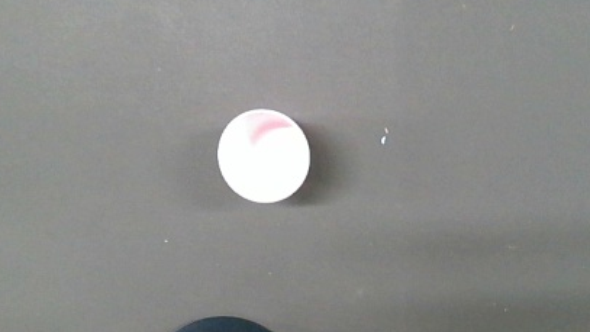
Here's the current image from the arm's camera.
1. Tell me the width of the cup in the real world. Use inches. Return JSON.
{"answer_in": 3.0}
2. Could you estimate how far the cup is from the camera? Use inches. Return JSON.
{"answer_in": 18.8}
